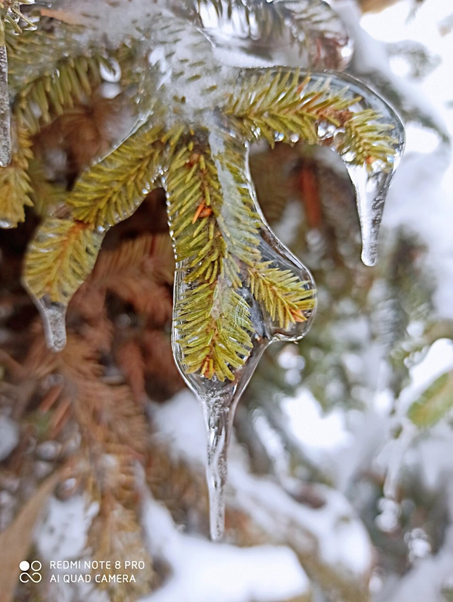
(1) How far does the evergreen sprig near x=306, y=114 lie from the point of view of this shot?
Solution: Its depth is about 15.0 centimeters.
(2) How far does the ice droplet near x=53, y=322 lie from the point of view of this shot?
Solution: Its depth is about 17.5 centimeters.
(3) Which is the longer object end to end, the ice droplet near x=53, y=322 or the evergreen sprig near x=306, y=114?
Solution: It's the evergreen sprig.
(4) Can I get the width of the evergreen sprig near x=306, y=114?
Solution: I'd say 1.9 centimeters.
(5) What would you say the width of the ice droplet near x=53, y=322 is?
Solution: Roughly 0.7 centimeters.
